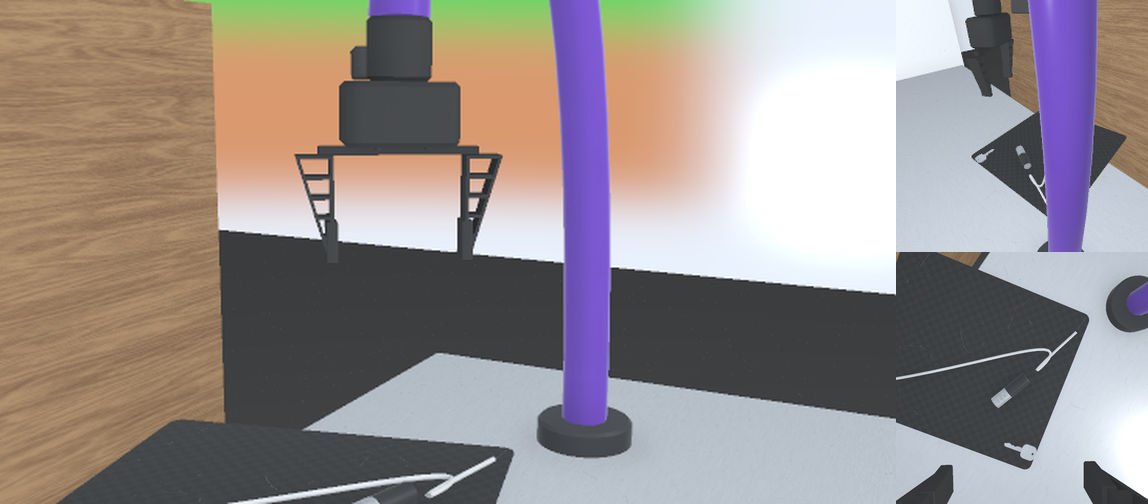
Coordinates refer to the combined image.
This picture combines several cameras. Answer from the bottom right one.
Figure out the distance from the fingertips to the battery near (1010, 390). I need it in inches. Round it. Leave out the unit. 8
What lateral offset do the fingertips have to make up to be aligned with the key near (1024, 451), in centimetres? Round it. right: 1
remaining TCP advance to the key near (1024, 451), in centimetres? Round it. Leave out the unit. 21
